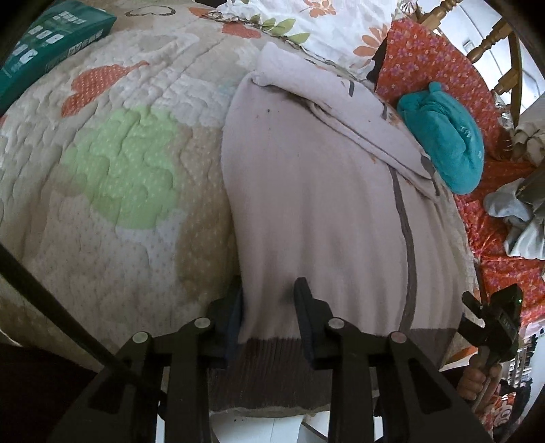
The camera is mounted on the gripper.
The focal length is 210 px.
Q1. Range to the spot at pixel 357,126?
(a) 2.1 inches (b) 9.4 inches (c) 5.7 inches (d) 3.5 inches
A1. (b) 9.4 inches

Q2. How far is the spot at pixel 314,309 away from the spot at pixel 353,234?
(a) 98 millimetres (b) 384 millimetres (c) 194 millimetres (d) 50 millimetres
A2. (a) 98 millimetres

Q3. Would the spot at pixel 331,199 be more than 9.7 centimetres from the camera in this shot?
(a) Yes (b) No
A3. (a) Yes

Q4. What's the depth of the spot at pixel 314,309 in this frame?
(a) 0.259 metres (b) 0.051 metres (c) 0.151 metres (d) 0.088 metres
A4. (d) 0.088 metres

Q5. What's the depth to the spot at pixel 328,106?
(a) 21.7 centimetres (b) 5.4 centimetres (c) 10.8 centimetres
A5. (a) 21.7 centimetres

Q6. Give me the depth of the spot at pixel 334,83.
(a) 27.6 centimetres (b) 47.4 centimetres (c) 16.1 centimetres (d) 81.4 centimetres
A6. (a) 27.6 centimetres

